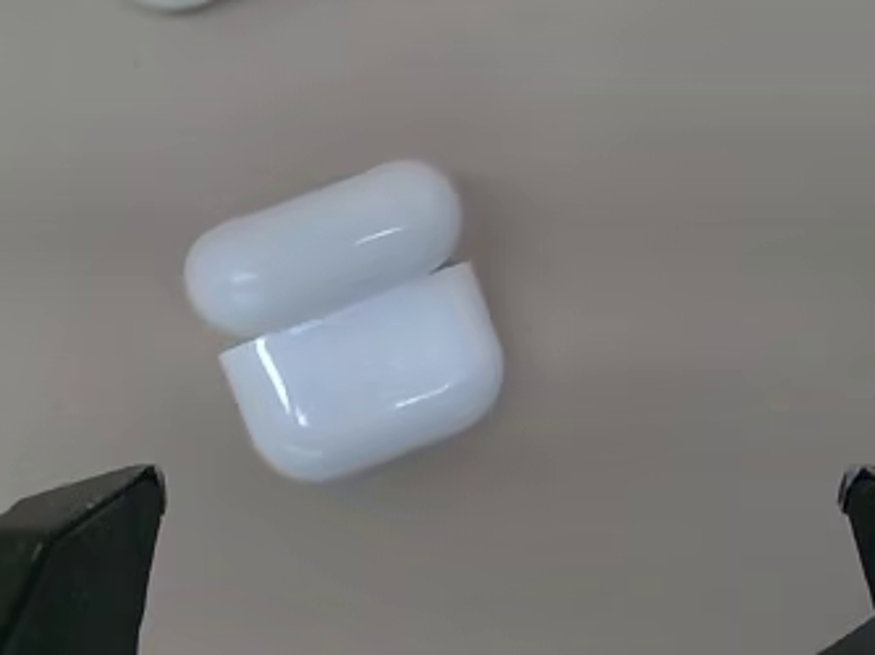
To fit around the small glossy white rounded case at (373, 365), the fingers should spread 5 centimeters.
